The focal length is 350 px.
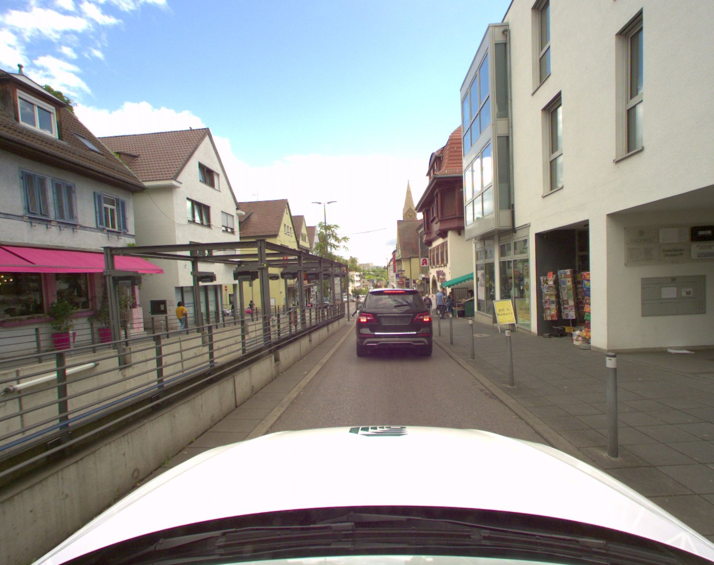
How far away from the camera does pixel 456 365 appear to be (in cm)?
734

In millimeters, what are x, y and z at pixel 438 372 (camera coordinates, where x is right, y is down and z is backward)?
(1626, 1757, -6763)

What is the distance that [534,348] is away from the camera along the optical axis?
8.33 meters

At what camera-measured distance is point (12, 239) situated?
1214cm

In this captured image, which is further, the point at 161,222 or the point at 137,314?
the point at 161,222

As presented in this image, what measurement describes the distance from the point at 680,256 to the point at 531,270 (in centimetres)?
381

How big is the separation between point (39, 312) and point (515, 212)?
1849cm

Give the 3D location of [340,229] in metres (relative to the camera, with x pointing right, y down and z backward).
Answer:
(-1.20, -4.04, -27.16)

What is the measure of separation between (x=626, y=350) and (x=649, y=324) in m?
0.73

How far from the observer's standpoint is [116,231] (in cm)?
1676

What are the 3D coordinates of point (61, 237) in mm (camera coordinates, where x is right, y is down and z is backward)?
(-11230, -1674, -13906)

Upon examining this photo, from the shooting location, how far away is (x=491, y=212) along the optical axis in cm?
1230

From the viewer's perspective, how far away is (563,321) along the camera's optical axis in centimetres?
1030

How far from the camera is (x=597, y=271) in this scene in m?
7.41

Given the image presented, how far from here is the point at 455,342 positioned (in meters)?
10.4

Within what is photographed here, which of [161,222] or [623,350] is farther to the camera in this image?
[161,222]

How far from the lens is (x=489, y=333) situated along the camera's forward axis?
12.0m

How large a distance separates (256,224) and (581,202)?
38.9 metres

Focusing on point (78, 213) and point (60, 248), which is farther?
point (78, 213)

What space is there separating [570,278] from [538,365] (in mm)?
4504

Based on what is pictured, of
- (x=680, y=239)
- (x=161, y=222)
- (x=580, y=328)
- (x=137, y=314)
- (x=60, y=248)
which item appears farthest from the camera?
(x=161, y=222)

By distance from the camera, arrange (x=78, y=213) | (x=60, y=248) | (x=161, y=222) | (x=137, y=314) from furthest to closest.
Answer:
(x=161, y=222) > (x=137, y=314) > (x=78, y=213) > (x=60, y=248)

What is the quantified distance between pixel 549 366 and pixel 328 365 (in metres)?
4.53
